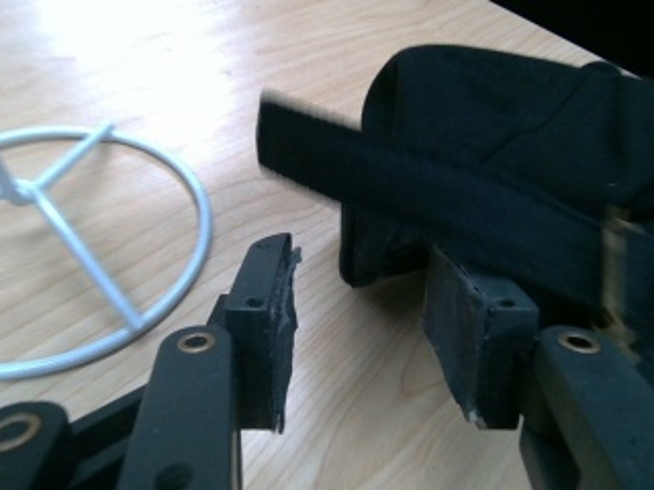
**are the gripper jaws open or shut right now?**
Open

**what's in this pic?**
A wrist-camera view of an open black gripper over a light wood-grain surface, with a black fabric item with a strap on the right and a pale wire ring stand on the left.

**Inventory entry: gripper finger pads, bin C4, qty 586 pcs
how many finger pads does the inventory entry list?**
It lists 586 pcs.

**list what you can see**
Gripper fingers, a black fabric item with a strap, a pale wire ring with spokes, and a wood-grain surface.

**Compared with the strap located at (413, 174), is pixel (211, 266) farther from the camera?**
yes

